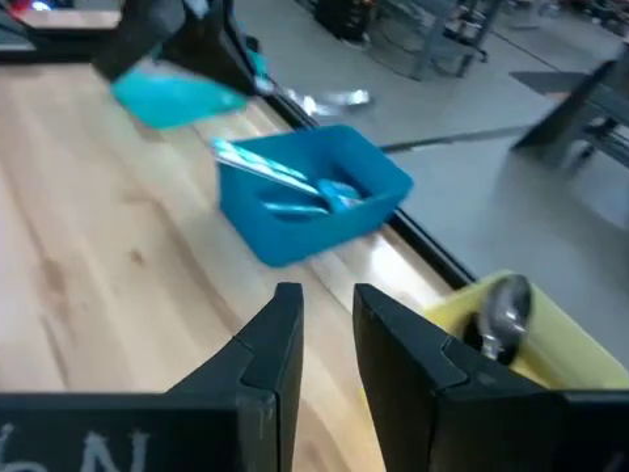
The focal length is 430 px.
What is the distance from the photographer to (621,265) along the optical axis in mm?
2215

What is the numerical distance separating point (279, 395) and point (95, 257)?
0.350 m

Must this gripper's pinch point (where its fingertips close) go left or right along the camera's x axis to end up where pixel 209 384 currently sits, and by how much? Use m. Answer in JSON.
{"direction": "left", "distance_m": 0.021}

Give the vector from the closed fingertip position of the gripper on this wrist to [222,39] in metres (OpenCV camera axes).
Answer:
(-0.070, -0.154, 0.184)

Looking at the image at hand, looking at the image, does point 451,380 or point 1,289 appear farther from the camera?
point 1,289

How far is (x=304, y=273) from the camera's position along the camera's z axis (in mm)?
417

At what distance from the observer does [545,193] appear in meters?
2.555

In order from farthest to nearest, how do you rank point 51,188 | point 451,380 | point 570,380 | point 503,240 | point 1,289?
1. point 503,240
2. point 51,188
3. point 570,380
4. point 1,289
5. point 451,380

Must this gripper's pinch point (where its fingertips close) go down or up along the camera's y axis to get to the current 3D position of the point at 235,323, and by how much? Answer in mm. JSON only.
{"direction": "down", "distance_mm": 55}

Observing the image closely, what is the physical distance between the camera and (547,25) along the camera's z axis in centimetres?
545.8

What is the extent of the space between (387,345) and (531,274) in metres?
2.120

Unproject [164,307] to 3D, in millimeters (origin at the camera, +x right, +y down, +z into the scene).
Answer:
(-124, 59, 347)

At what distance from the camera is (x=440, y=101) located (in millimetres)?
3117

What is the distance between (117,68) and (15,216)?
0.717ft

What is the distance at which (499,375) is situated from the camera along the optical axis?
0.207 ft

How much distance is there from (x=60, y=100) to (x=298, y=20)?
3.493 m

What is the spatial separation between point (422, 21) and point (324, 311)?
12.907ft

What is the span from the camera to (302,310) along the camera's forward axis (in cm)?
9.1

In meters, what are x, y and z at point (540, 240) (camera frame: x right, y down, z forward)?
(1.135, 0.022, 2.187)

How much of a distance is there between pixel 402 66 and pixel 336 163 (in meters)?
3.236

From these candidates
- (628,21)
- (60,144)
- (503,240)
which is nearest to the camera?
(60,144)

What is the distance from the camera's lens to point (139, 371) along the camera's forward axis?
0.996 feet

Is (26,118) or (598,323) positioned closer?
(26,118)

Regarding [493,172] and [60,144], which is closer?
[60,144]

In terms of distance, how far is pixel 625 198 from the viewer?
278.1 centimetres

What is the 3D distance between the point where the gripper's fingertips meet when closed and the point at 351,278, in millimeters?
323

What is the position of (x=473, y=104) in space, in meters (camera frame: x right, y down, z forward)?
(1.199, -0.996, 3.256)
